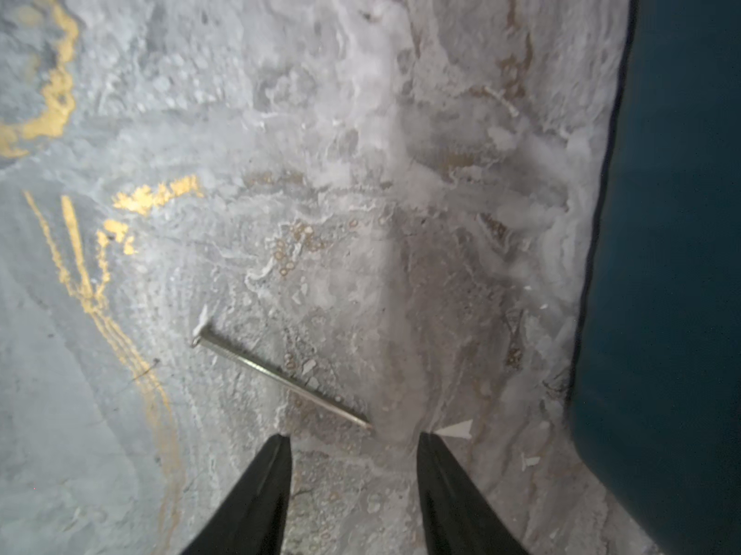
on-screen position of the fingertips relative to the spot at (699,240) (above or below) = below
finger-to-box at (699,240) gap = 10.9 cm
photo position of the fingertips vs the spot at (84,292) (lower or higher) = lower
